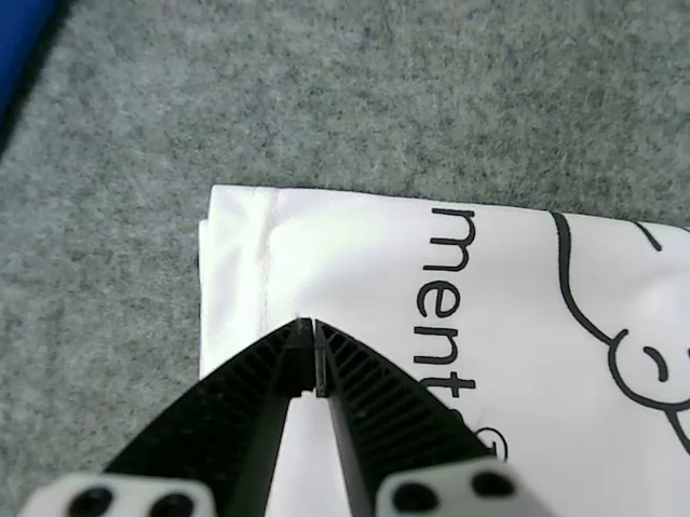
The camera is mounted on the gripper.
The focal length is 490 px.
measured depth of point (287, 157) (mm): 162
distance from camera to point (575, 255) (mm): 159
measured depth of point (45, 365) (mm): 159
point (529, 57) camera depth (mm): 165
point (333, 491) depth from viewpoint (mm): 151
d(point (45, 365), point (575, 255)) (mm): 174
